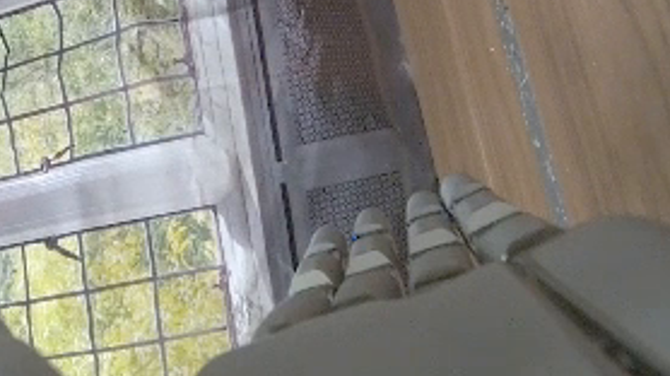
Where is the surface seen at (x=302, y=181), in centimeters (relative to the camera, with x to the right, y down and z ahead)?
(-3.5, -0.6, 51.3)

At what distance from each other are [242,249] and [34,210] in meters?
0.219

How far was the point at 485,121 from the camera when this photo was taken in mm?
376

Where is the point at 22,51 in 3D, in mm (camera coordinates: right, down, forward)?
(-329, -132, 520)

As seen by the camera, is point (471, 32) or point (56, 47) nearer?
point (471, 32)

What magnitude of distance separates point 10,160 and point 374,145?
14.75 inches

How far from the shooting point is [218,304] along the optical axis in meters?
0.503

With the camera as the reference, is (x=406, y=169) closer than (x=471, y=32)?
No

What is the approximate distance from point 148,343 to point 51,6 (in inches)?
13.05

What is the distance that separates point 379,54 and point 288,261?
0.217 meters

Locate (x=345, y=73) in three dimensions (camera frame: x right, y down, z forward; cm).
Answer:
(0.7, -10.5, 53.4)

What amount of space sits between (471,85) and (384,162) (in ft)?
0.535

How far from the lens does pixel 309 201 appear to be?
51.4cm

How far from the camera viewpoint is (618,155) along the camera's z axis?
0.743ft

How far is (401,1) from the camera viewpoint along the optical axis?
0.533m

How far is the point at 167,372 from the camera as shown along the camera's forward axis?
49.5 centimetres

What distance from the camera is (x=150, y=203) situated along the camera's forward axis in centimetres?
50.2

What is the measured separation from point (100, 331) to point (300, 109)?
0.278 meters

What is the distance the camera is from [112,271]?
1.642 feet

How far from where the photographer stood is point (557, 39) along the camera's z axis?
0.252 m
